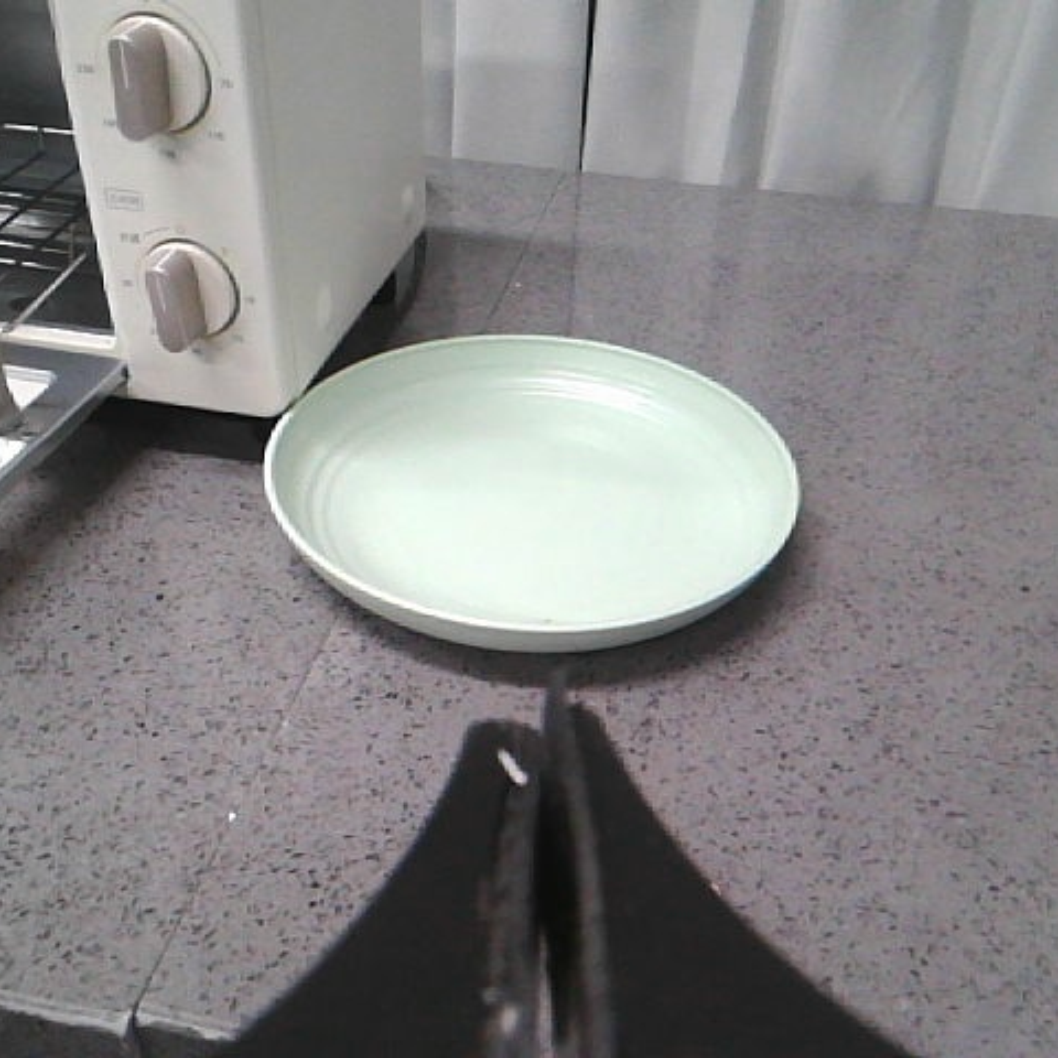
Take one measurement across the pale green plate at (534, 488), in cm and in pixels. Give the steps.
Physical size ≈ 18.9 cm
Opposite edges: (265, 493), (799, 493)
Size in the image = 799 - 265 = 534 px
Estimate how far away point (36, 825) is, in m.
0.296
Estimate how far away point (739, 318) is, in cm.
57.3
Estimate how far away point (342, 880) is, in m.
0.285
